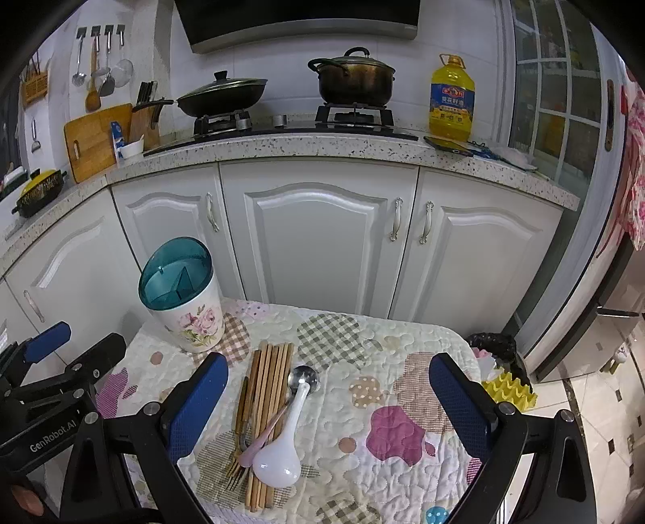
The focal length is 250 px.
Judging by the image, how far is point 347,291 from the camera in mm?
692

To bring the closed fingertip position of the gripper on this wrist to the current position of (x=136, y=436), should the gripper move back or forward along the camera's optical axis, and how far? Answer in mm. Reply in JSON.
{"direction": "back", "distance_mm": 82}

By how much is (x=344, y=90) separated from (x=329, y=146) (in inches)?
11.39

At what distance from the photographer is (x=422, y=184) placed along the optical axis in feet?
1.532

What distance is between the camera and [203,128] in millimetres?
601

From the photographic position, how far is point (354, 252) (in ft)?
1.979

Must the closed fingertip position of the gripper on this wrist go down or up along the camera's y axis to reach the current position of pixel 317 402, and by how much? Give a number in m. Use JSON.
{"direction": "down", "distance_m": 0.114}

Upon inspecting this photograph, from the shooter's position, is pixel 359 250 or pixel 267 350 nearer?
pixel 267 350

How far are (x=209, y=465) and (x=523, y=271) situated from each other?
0.834 meters

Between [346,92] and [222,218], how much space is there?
482mm

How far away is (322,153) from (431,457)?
52.6cm

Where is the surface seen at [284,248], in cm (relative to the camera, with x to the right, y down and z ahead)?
(-10.5, -9.6, 62.3)

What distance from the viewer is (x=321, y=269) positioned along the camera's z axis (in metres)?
0.653

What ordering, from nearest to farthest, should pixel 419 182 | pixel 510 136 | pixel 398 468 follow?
pixel 398 468 → pixel 419 182 → pixel 510 136

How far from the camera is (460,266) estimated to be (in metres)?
0.584

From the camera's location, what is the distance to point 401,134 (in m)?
0.466

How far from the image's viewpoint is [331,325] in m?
0.394

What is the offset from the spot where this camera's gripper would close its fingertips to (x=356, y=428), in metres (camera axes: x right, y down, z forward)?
(0.038, 0.138, 0.139)

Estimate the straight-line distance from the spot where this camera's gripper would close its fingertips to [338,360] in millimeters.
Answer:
230

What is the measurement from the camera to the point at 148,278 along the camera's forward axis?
11.99 inches

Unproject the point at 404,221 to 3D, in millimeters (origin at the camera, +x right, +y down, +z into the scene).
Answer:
(179, -146, 529)

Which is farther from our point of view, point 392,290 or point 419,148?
point 392,290

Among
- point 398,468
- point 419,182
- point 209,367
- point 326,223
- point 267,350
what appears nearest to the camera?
point 209,367

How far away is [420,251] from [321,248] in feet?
0.800

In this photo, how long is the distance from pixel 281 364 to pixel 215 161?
46.4 centimetres

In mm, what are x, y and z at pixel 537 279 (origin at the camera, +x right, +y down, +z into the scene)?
(663, -21, 564)

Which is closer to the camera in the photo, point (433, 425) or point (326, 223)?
point (433, 425)
